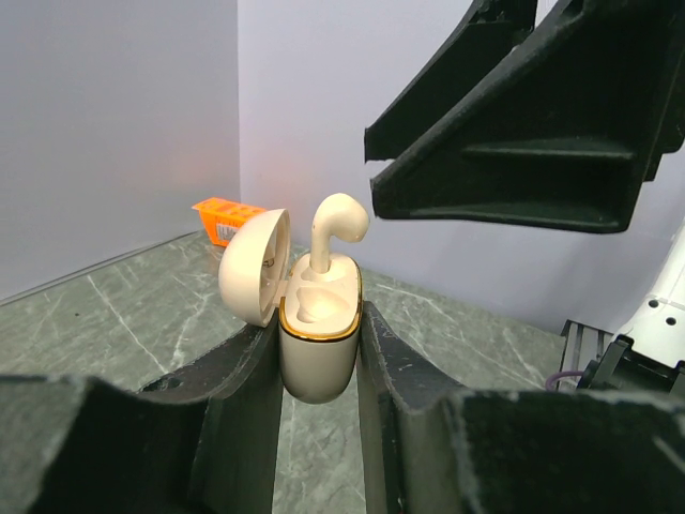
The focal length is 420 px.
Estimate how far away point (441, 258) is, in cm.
75.7
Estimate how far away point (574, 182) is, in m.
0.13
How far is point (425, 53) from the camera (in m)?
0.64
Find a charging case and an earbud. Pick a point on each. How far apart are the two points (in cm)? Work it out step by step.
Charging case: pixel (319, 304), depth ≈ 12.0 cm
Earbud: pixel (340, 216), depth ≈ 13.6 cm
Gap across the image ≈ 2.7 cm
Depth gap = 13.6 - 12.0 = 1.6 cm
Total distance = sqrt(gap across the image^2 + depth gap^2) = sqrt(2.7^2 + 1.6^2) = 3.1 cm
